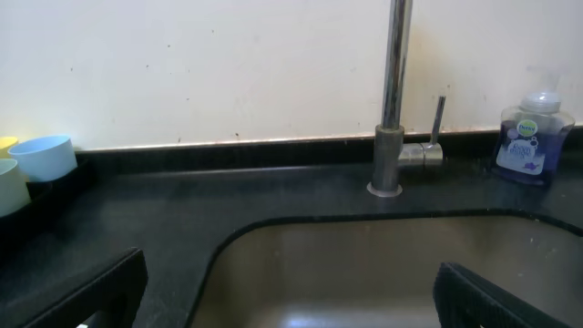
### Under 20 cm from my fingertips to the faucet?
no

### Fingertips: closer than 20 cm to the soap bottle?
no

